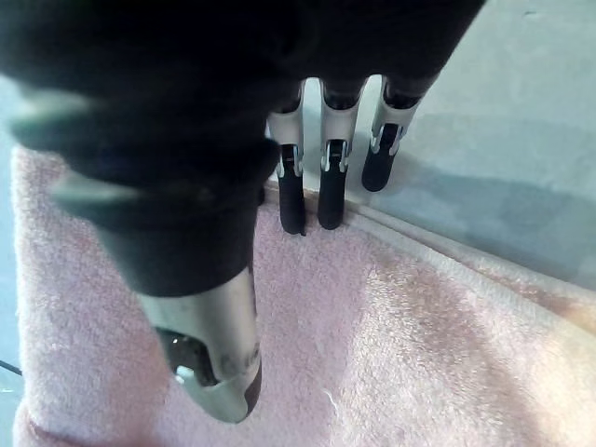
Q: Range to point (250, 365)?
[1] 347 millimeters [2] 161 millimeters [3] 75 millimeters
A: 3
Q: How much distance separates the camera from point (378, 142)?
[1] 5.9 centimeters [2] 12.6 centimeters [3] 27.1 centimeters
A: 2
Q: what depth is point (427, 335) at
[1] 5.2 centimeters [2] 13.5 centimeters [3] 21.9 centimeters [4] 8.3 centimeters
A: 2
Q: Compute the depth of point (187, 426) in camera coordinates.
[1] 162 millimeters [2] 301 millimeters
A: 1
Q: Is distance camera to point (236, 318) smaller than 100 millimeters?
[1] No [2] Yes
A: 2
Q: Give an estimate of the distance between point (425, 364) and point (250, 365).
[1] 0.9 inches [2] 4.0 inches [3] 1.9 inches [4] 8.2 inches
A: 2
